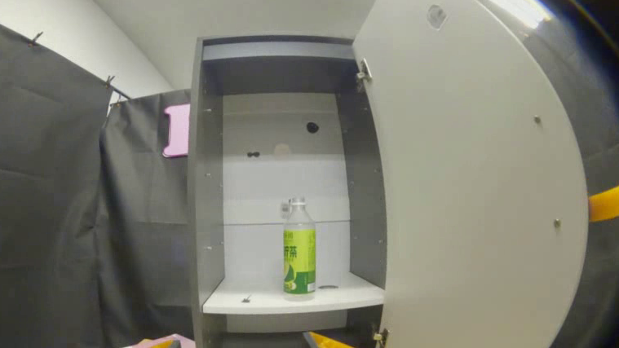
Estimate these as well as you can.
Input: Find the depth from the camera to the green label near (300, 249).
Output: 48.1 cm
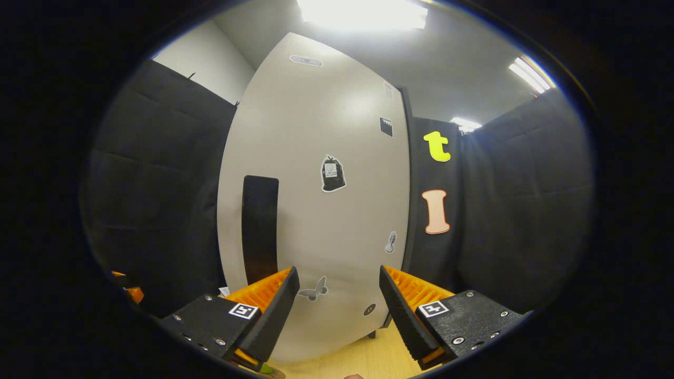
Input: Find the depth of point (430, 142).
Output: 100.4 cm
